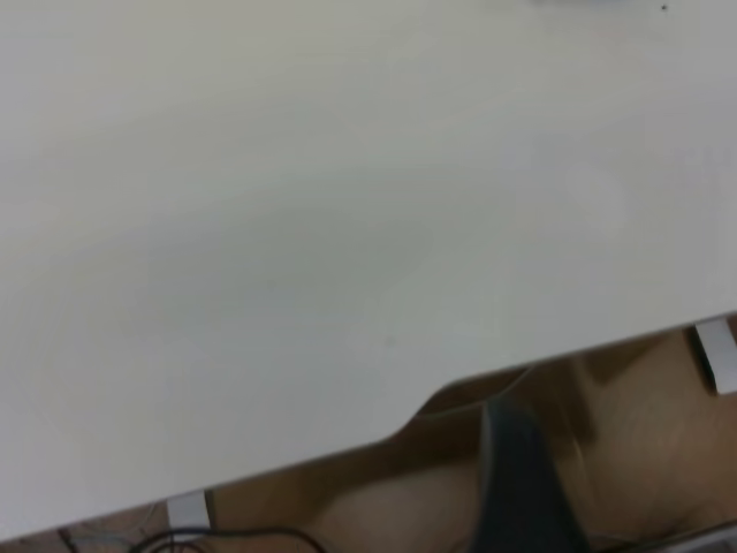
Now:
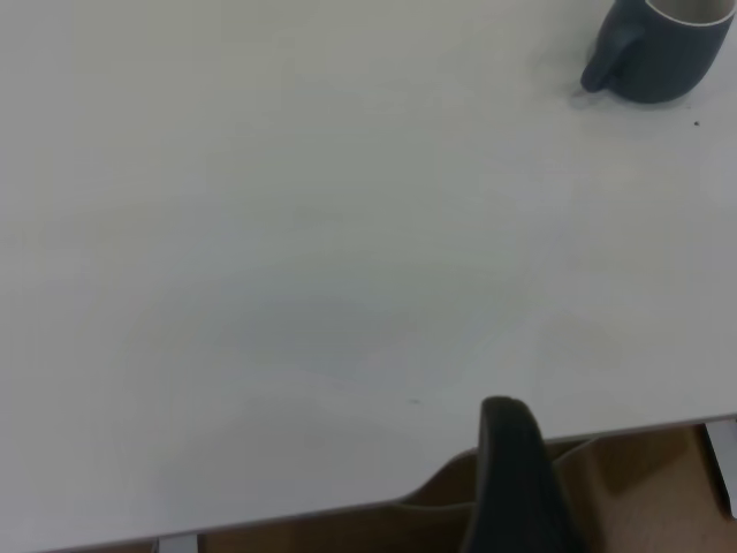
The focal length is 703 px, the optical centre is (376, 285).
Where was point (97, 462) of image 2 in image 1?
[82, 437]
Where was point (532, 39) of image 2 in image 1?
out of view
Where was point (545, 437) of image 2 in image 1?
[530, 360]
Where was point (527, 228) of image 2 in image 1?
[497, 146]
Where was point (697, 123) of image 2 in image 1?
[665, 9]
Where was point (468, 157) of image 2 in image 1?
[428, 74]
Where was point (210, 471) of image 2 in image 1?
[198, 433]
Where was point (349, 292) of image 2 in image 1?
[318, 234]
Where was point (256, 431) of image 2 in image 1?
[240, 387]
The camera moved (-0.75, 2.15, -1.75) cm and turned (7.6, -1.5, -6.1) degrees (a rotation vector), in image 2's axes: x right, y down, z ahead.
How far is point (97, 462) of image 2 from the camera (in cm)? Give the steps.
Same point in image 1: (82, 437)
Lens distortion: small
Without the rotation = (82, 437) rotated by (-7.6, 1.5, 6.1) degrees = (74, 503)
Disparity in y = 503 − 462 = 41 px
Pixels from centre = 503 − 285 = 218 px
Depth = (focal length × move down − pixels from centre × move ahead) / disparity = (703 × 2.15 − 218 × (-1.75)) / 41 = (1511.45 − (-381.5)) / 41 = 1892.95 / 41 = 46.2 cm
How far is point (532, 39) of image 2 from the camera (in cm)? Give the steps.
Same point in image 1: out of view, so can't triangulate
Depth by eye ≈ 63.8 cm
